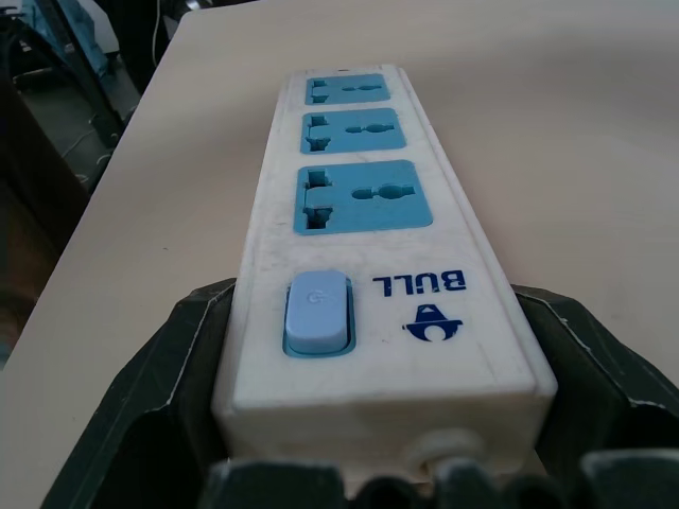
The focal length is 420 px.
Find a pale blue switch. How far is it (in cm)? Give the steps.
Location: (316, 329)
Opposite edges: (286, 312), (346, 312)
Size in the image = 346 - 286 = 60 px
Physical size ≈ 1.0 cm
Depth = focal length × physical size / size in the image = 420 × 1.0 / 60 = 7.0 cm
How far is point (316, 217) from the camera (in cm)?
10.7
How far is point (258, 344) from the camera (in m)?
0.07
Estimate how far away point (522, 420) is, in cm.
6.7
